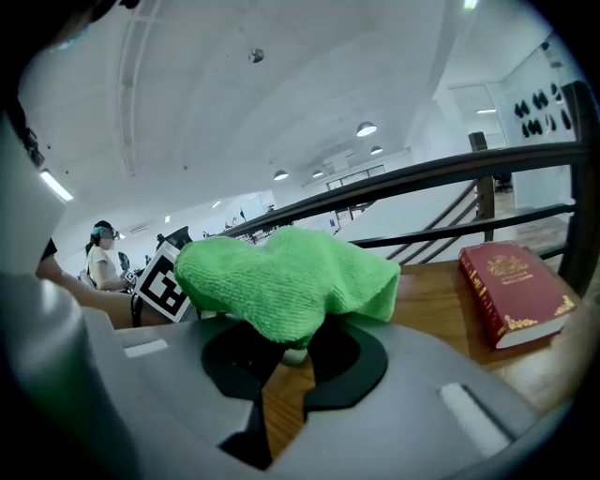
Now determine: the spot at (x=259, y=185) or the green cloth at (x=286, y=280), which is farther from the camera? The spot at (x=259, y=185)
Distance of the spot at (x=412, y=217) from the lens in meters? Round it. 1.5 m
What distance separates the spot at (x=229, y=186) from the camera in meters? Round it. 4.5 m
I need to know: is the spot at (x=329, y=302) over 0.037 m from the camera? Answer yes or no. Yes
